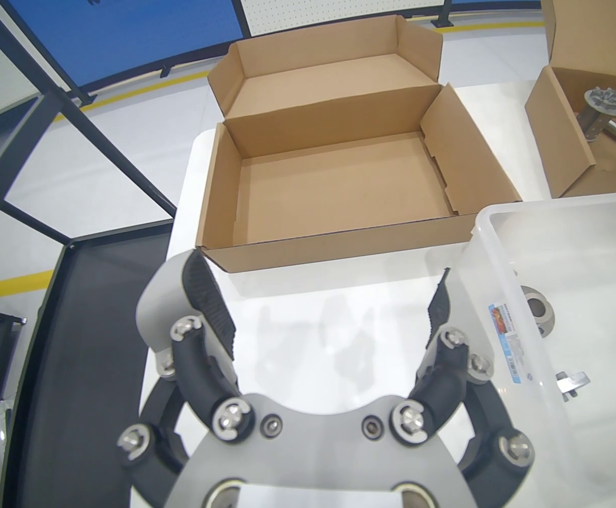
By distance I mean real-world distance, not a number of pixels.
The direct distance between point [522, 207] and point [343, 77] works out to 33.5 centimeters.
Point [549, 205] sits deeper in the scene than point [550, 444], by 6.0 centimeters.
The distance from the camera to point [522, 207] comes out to 19.1 centimeters.
